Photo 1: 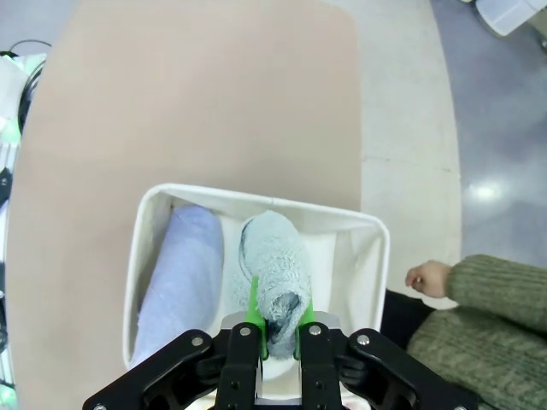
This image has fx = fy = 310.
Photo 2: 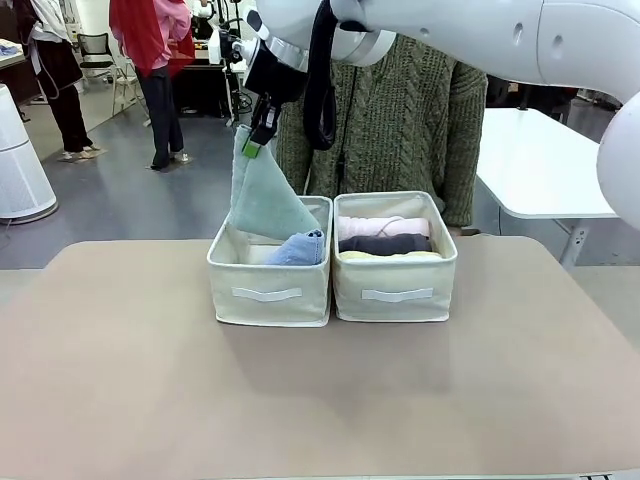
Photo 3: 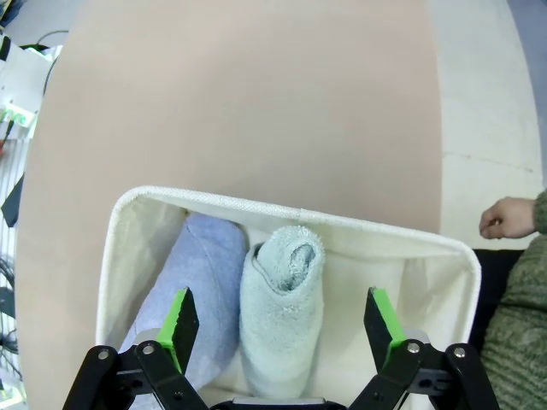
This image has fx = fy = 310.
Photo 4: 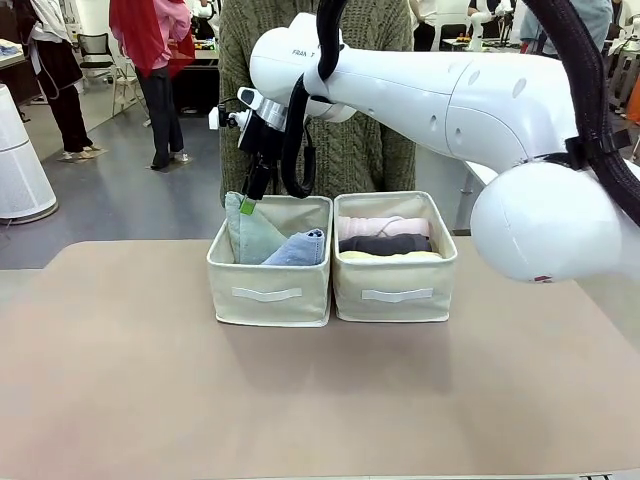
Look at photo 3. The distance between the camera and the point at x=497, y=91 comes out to 119.1 cm.
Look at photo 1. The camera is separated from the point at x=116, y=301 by 41.1 cm.
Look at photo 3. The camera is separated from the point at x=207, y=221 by 30.2 cm.
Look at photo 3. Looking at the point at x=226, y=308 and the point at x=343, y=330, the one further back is the point at x=343, y=330.
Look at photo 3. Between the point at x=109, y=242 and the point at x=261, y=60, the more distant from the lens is the point at x=261, y=60.
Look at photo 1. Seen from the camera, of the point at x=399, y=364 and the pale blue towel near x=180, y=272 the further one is the pale blue towel near x=180, y=272.
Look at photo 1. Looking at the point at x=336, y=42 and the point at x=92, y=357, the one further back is the point at x=336, y=42.
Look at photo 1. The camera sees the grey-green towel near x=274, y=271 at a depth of 13.5 cm.
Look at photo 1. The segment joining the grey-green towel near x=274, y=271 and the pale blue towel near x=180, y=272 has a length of 22.8 cm.
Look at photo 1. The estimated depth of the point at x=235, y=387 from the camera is 8.1 cm.
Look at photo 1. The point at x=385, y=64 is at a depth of 154.9 cm.
